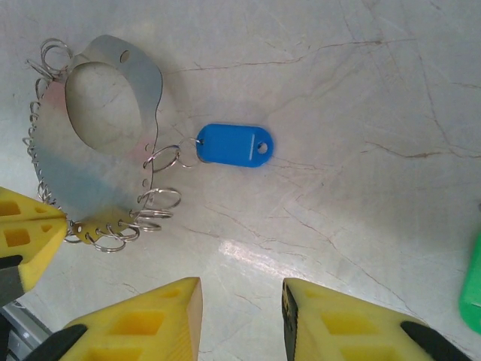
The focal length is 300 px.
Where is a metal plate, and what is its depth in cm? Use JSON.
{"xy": [95, 186], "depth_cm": 20.7}
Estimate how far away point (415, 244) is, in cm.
12.9
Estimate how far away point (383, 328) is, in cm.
6.1
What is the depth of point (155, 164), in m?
0.198
